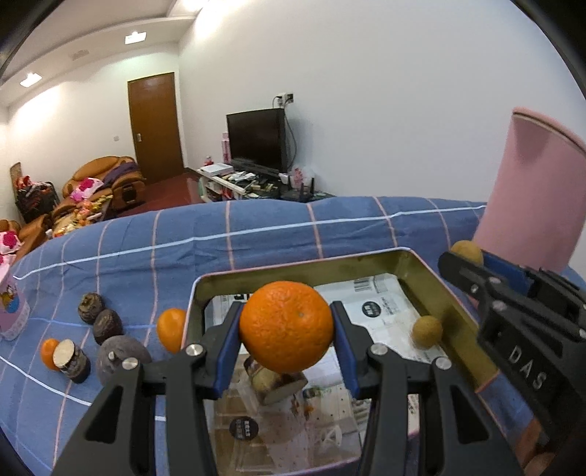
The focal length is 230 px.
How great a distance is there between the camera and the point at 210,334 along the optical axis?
0.087m

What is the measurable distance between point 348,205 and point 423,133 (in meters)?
0.882

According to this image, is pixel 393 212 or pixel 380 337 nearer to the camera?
pixel 380 337

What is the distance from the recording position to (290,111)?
1.344m

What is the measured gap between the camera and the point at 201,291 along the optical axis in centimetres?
17.5

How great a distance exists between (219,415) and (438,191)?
1.083m

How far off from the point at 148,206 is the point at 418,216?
315.8cm

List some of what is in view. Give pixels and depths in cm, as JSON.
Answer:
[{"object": "tin tray", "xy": [421, 264], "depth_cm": 17.9}]

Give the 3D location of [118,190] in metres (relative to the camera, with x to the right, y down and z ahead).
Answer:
(-2.255, -0.808, 2.315)

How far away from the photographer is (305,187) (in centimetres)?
127.1

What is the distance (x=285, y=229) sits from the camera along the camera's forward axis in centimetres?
22.9

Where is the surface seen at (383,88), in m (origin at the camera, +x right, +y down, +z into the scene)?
(0.468, -0.781, 0.801)

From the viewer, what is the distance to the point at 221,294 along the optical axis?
19.2cm

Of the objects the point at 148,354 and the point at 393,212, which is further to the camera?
the point at 393,212

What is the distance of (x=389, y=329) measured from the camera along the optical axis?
17.4 centimetres

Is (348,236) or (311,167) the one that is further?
(311,167)

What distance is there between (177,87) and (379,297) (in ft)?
15.039

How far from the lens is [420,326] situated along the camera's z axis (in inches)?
6.01
